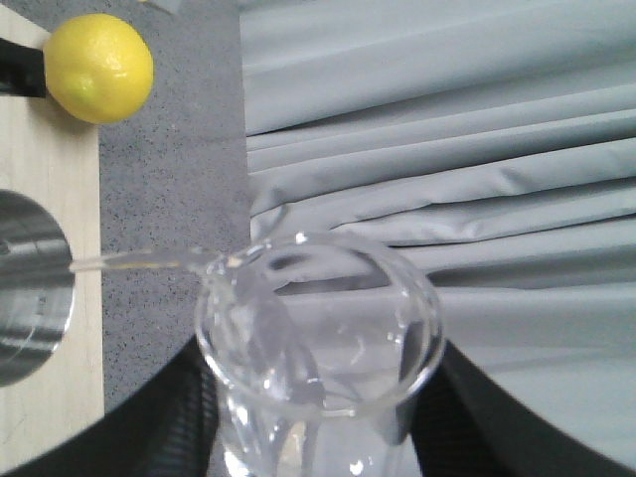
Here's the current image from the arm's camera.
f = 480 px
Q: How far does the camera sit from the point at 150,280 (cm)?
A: About 44.8 cm from the camera.
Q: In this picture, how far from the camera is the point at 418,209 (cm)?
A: Estimated at 62.4 cm.
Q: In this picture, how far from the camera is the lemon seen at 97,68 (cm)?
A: Close to 29.2 cm.
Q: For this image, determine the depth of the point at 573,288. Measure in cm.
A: Looks like 58.4 cm.
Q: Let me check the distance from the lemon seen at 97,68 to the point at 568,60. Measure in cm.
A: roughly 56.8 cm
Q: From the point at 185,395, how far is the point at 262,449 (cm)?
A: roughly 2.5 cm
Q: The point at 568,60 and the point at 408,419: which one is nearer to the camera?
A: It's the point at 408,419.
